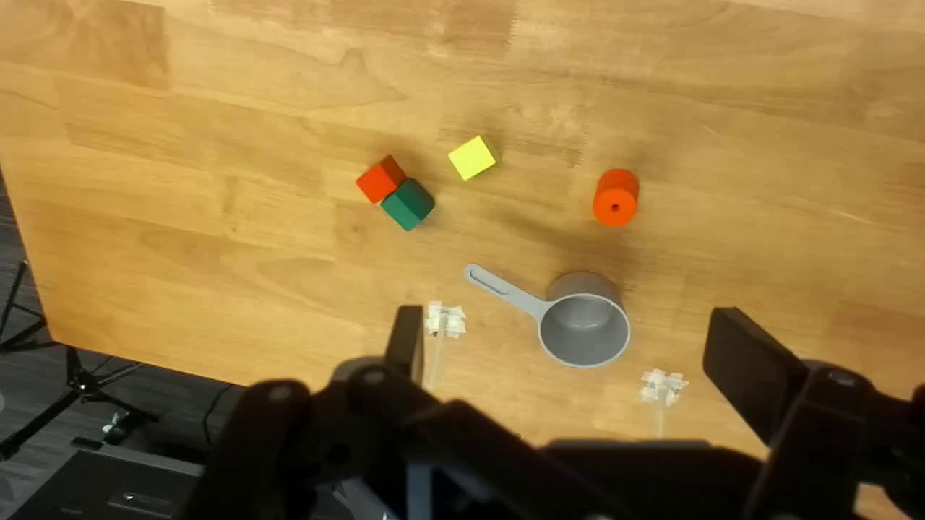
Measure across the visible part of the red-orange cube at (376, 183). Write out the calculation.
Real size ≈ 4.4 cm
Edge pixels: (363, 194), (399, 166)
Size in the image = √((399 − 363)² + (194 − 166)²) = 46 px
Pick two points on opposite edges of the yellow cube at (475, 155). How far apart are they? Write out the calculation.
Real size ≈ 3.6 cm
Edge pixels: (454, 168), (489, 148)
Size in the image = √((489 − 454)² + (168 − 148)²) = 40 px
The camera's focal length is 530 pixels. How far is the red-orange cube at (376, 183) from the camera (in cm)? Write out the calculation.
Distance = focal length × real size ÷ size in the image = 530 × 4.4 ÷ 46 = 50.7 cm
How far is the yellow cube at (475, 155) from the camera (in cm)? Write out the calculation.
Distance = focal length × real size ÷ size in the image = 530 × 3.6 ÷ 40 = 47.7 cm
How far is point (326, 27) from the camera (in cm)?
46.9
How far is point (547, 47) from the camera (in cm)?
44.8
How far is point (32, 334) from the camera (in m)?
1.710
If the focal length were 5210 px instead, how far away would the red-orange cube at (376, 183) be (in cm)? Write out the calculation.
Distance = focal length × real size ÷ size in the image = 5210 × 4.4 ÷ 46 = 498.3 cm
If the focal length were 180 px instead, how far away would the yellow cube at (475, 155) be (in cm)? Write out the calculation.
Distance = focal length × real size ÷ size in the image = 180 × 3.6 ÷ 40 = 16.2 cm
